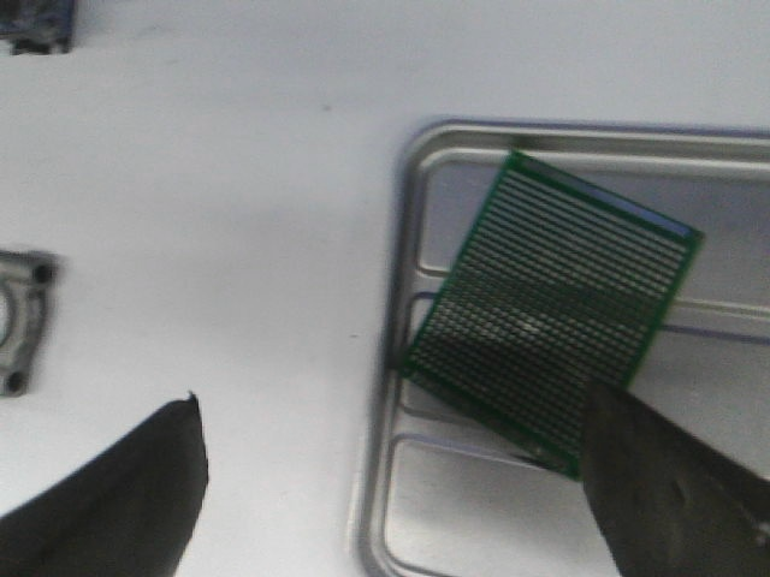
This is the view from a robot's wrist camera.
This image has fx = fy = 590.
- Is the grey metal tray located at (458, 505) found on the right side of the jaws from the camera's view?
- yep
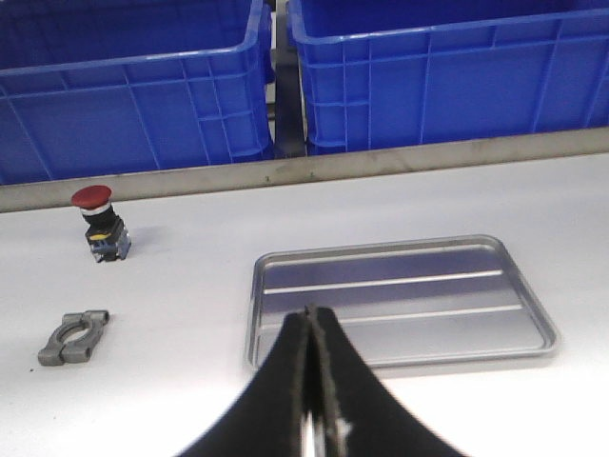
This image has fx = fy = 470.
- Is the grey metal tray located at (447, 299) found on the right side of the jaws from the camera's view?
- yep
